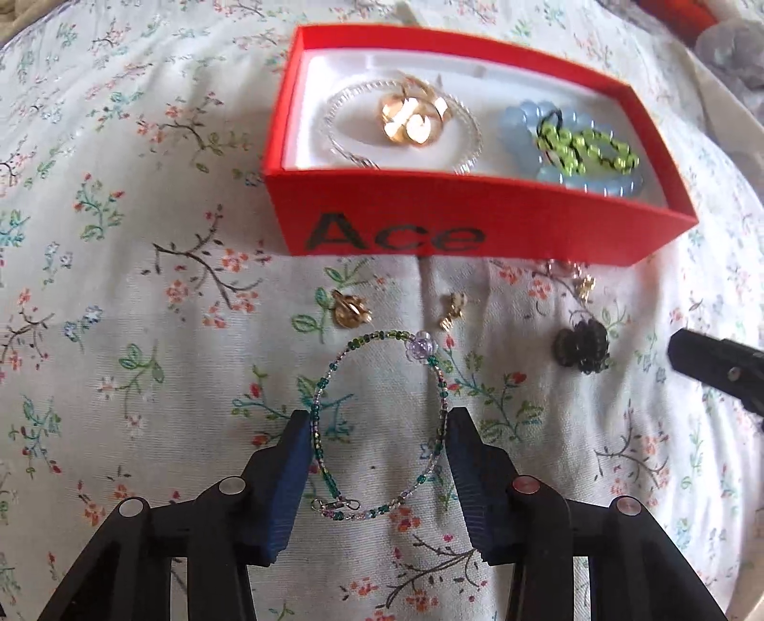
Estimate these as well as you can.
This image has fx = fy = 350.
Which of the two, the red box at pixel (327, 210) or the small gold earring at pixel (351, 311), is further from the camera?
the small gold earring
